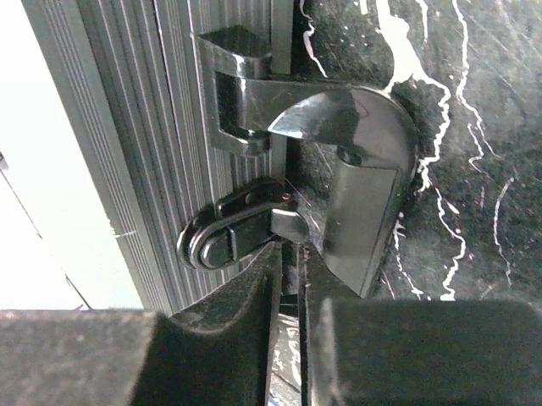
Q: How far is the surface at (289,357) to the surface at (209,215)?
A: 0.210 m
Q: Tell me how far into the scene the surface at (209,215) sits, measured from the camera.
A: 0.147 m
Q: Estimate how far from the lens the surface at (201,150) is.
A: 0.128 m
Q: How far away does the surface at (489,55) sit from the point where this was shot?
A: 0.095 m
Q: Need the camera-distance difference: the surface at (289,357) minus the surface at (19,39).
A: 0.221 m
Q: Going by depth from the camera, is the surface at (466,244) the nearer one relative to the surface at (303,148)? (Y/N)
A: Y
Q: Determine the distance from the surface at (466,244) to the surface at (303,148).
A: 0.081 m
